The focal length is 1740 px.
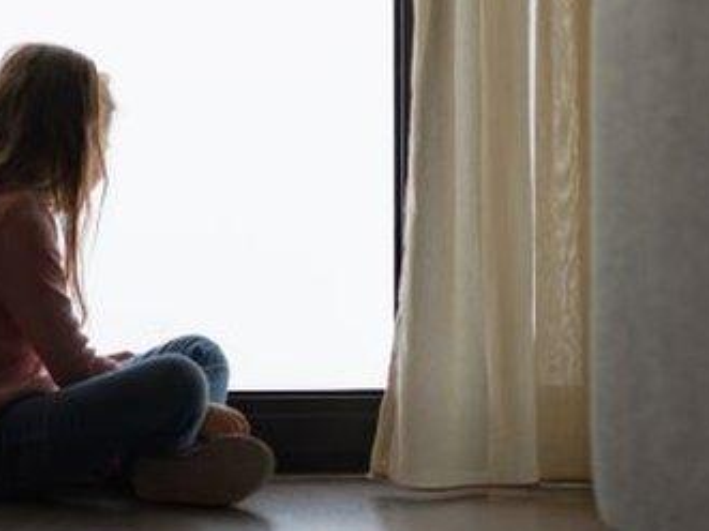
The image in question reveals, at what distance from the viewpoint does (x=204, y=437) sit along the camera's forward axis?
98.8 inches

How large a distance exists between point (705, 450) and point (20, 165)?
1.45 m

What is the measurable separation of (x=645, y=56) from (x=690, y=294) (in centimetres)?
25

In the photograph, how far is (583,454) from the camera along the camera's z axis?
103 inches

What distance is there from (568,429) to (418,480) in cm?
25

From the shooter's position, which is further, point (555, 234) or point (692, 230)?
point (555, 234)

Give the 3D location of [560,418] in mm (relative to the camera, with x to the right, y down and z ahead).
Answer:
(306, 229, 2632)

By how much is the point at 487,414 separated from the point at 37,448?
0.67 meters

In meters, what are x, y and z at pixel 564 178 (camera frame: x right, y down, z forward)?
(0.31, -0.13, 2.63)

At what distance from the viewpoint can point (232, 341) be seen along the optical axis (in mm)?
2921

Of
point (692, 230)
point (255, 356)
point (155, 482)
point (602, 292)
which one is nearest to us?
point (692, 230)

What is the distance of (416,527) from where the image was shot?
2.22 metres

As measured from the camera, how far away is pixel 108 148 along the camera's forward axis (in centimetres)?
274

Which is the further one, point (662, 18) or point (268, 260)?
point (268, 260)

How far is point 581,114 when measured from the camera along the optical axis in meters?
2.64

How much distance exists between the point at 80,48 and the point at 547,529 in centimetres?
122

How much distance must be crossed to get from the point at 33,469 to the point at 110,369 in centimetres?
20

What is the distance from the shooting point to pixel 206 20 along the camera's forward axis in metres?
2.93

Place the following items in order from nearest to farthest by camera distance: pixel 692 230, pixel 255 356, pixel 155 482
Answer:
pixel 692 230 < pixel 155 482 < pixel 255 356

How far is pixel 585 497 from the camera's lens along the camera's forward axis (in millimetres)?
2507

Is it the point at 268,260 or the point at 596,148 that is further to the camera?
the point at 268,260

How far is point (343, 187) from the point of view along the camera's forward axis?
9.67 ft

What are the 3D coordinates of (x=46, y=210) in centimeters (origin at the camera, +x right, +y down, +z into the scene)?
(-45, -8, 252)
